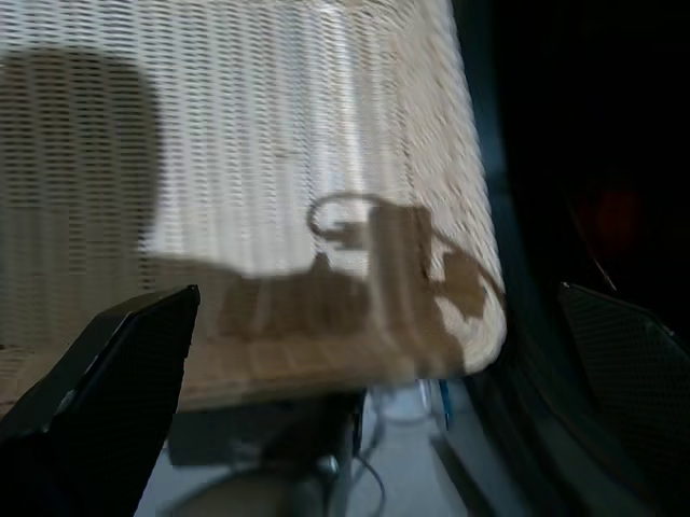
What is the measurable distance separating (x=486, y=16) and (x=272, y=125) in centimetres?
17.3

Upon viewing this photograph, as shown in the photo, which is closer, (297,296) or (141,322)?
(141,322)

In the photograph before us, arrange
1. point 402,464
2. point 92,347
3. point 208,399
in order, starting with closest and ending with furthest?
point 92,347, point 208,399, point 402,464

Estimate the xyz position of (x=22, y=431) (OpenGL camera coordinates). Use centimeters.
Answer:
(-4.4, -2.4, -5.7)

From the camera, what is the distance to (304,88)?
1.097 feet

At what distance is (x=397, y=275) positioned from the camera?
1.092ft

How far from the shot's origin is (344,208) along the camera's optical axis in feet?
1.09

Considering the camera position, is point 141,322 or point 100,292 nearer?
point 141,322

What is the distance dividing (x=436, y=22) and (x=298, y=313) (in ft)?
0.76

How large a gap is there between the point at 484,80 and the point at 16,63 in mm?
340

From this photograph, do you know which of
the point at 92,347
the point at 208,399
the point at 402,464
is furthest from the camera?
the point at 402,464

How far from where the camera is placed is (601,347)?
9.3cm

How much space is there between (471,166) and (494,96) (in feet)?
0.22

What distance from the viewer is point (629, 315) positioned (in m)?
0.08

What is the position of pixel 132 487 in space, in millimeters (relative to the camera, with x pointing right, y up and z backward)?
(-38, -42, -75)

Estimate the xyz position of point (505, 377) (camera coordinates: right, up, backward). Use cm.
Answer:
(11.4, -8.5, -29.7)

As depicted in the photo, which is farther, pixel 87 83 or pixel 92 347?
pixel 87 83

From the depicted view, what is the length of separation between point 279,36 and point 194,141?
109 millimetres

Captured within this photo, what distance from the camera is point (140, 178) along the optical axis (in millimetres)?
311

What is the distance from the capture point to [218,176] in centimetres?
31.9

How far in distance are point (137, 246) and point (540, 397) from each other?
0.29 meters

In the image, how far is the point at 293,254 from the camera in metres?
0.32

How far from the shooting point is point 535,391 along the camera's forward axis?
0.26 metres
